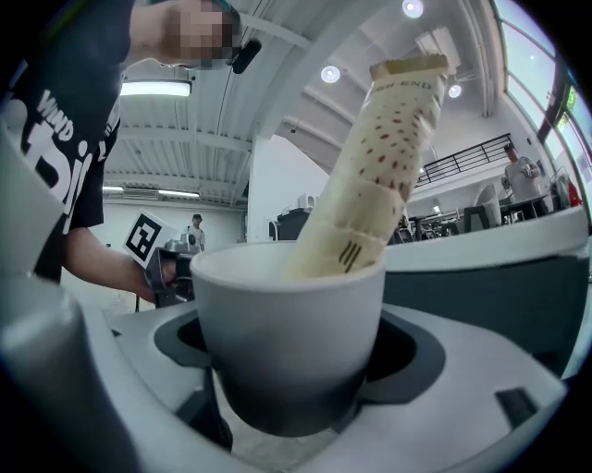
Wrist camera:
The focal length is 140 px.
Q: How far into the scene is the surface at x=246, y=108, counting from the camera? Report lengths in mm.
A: 1596 mm
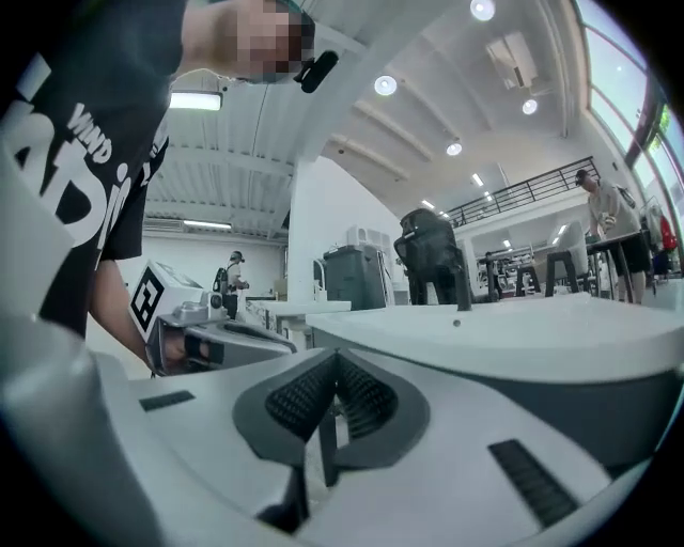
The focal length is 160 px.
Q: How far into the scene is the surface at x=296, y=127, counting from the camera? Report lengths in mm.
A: 1619 mm
